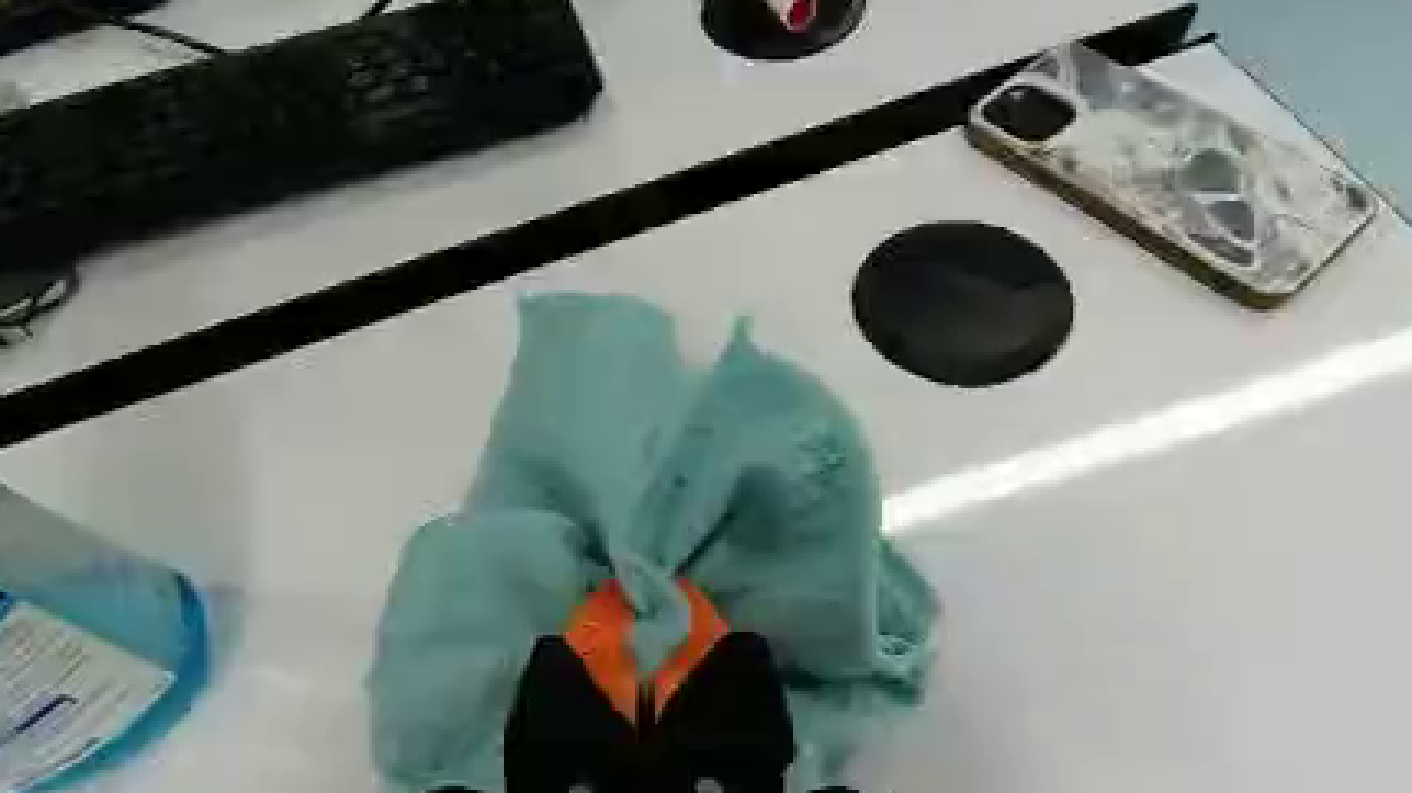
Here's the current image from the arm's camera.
Relative to the marbled case at column 1202, row 189, the black keyboard at column 218, row 136 is on the left in the image.
In the frame, the flat black round disc relative to the black keyboard at column 218, row 136 is on the right.
The flat black round disc is the target; the vertical direction the black keyboard at column 218, row 136 needs to travel in the image is down.
